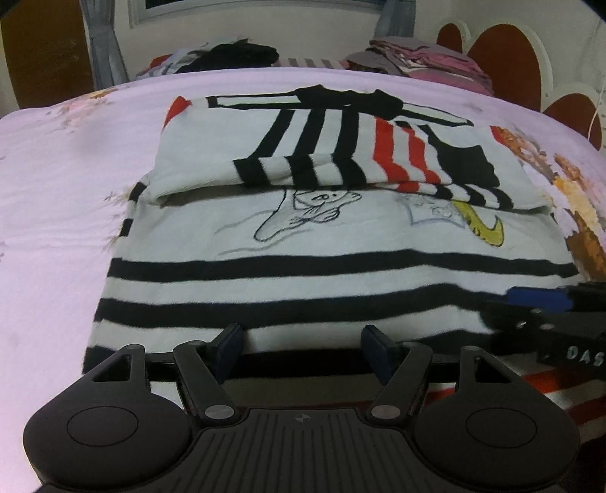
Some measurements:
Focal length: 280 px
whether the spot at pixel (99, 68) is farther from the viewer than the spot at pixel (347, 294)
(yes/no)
Yes.
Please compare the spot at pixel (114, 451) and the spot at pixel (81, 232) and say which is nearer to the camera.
The spot at pixel (114, 451).
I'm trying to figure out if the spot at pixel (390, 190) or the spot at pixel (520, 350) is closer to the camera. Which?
The spot at pixel (520, 350).
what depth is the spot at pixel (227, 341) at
12.0 cm.
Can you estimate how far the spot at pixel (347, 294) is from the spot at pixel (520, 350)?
13.3 cm.
